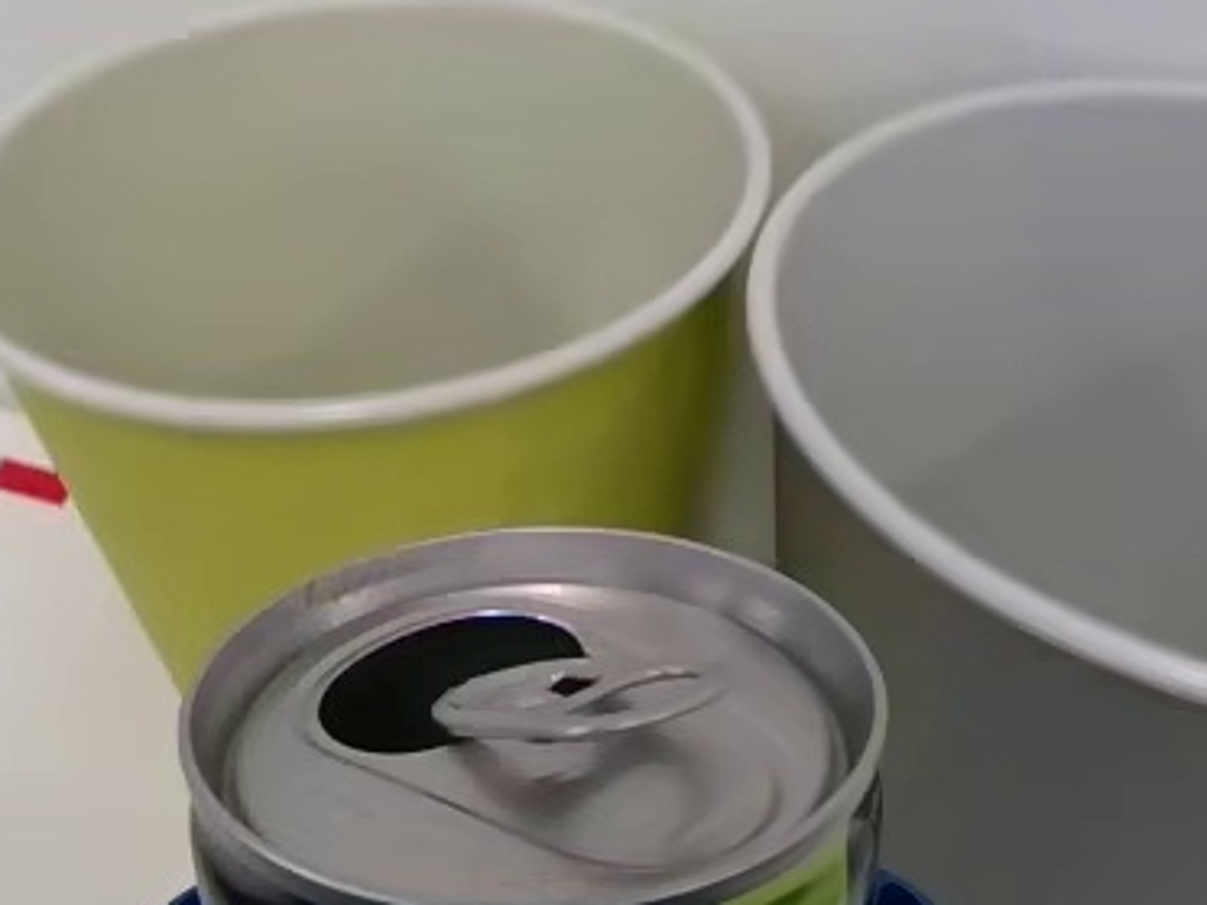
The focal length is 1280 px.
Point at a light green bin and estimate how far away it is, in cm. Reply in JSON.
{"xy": [358, 293], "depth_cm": 44.2}
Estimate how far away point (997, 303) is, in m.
0.351
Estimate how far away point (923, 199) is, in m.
0.326
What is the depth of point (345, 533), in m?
0.274
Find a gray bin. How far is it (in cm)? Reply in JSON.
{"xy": [1091, 484], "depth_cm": 39.2}
